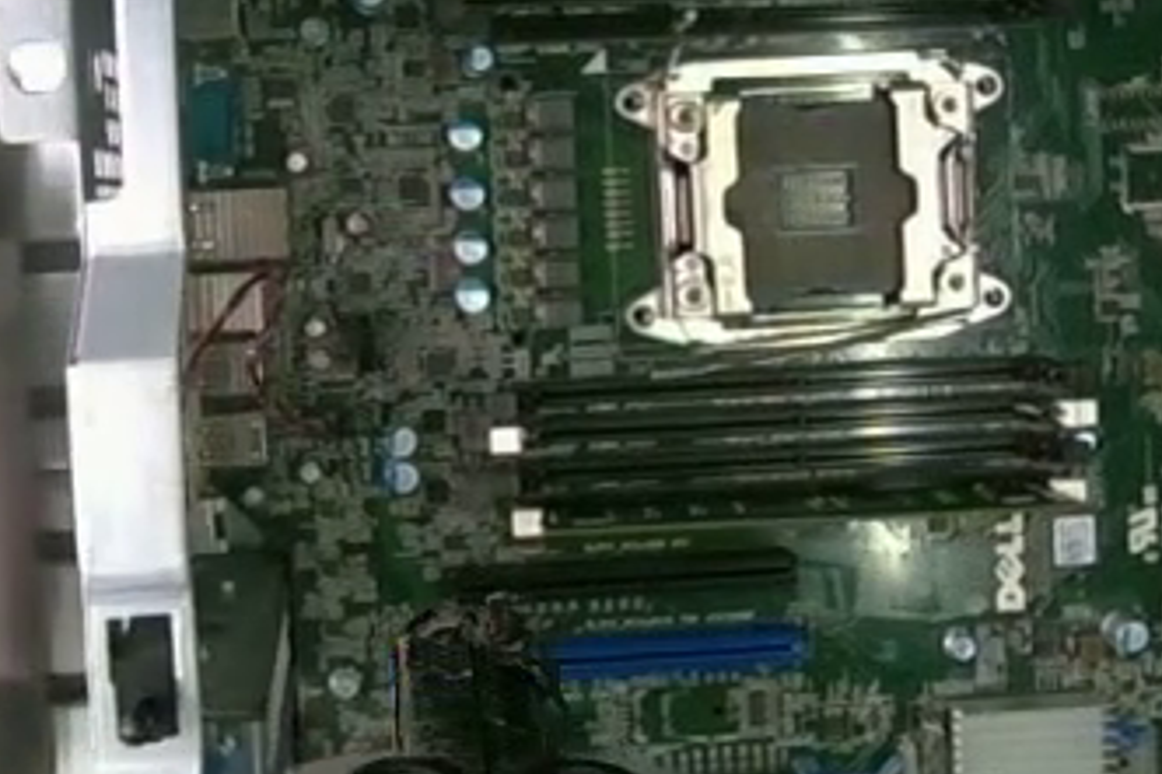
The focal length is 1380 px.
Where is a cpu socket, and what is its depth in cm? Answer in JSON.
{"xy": [817, 176], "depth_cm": 36.0}
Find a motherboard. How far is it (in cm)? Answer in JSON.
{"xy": [764, 281], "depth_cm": 36.1}
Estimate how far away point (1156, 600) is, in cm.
37.1
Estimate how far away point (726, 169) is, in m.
0.357
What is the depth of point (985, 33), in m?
0.363
